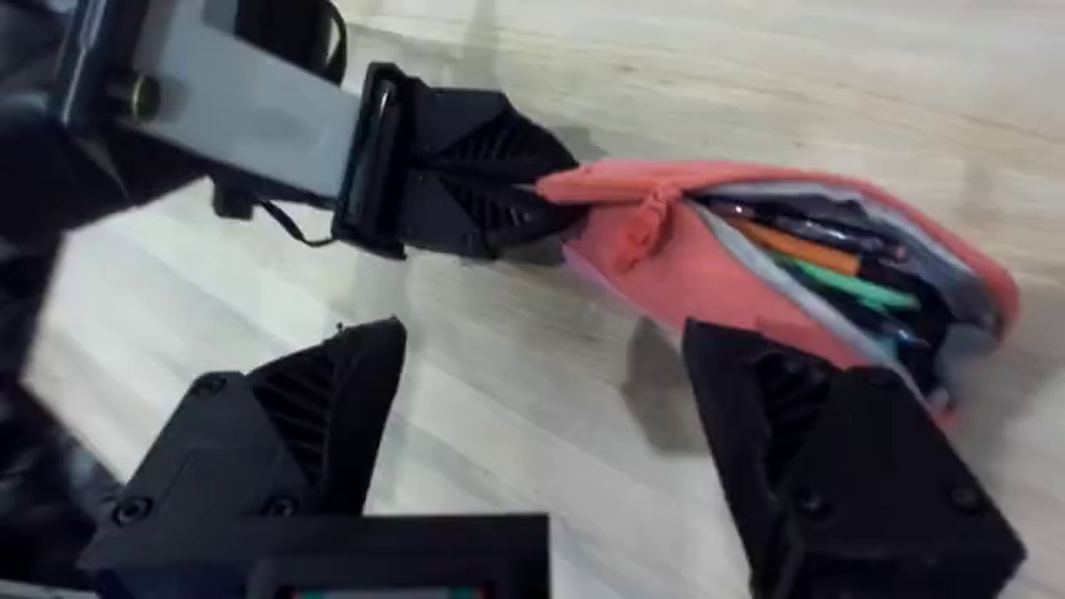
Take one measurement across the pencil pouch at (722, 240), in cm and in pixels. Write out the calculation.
True size ≈ 21.3 cm
Endpoints: (537, 184), (1008, 328)
Apparent size = √((1008 - 537)² + (328 - 184)²) = 493 px
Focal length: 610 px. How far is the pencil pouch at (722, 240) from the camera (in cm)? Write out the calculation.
Depth = focal length × true size / apparent size = 610 × 21.3 / 493 = 26.4 cm
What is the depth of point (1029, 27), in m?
0.29
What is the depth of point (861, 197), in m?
0.23
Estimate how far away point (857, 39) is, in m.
0.32
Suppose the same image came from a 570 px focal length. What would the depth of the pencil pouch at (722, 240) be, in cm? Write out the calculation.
Depth = focal length × true size / apparent size = 570 × 21.3 / 493 = 24.6 cm
